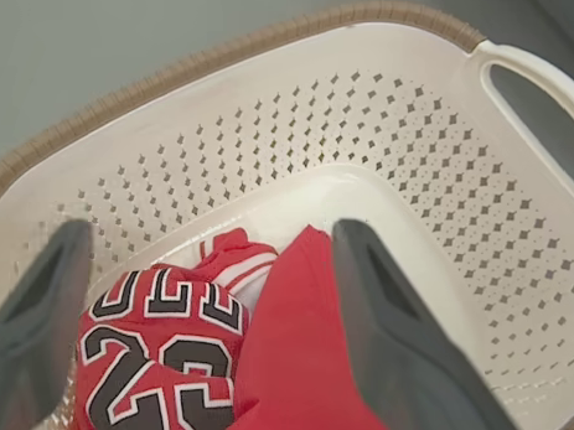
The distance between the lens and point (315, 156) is 41.8 centimeters.
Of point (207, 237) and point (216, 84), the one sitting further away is point (207, 237).
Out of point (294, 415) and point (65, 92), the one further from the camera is point (65, 92).
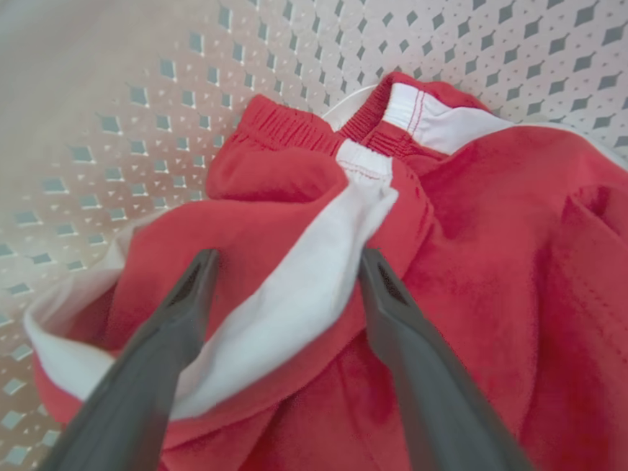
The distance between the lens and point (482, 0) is 14.5 centimeters.
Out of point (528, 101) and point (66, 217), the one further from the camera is point (528, 101).
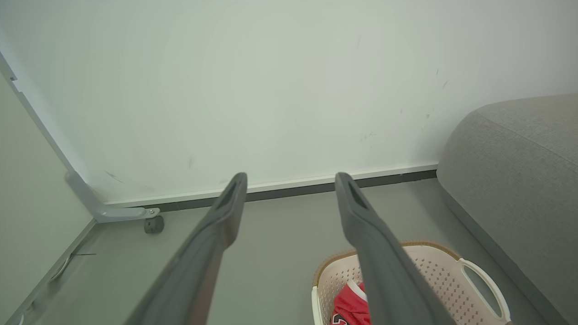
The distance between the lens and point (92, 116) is 59.5 centimeters.
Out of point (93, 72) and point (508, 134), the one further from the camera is point (93, 72).
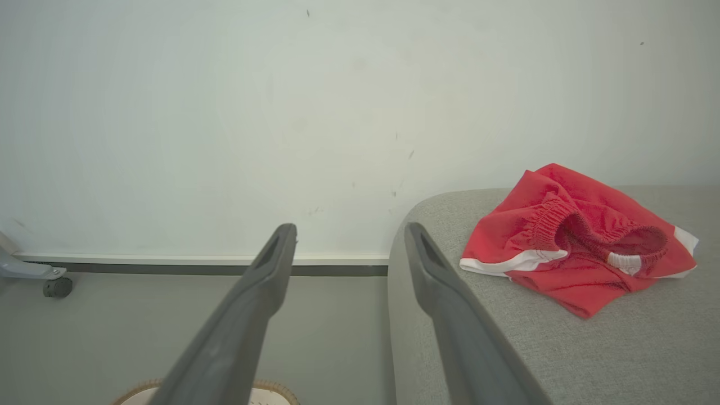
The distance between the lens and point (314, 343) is 59.3 centimeters.
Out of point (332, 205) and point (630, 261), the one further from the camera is point (332, 205).
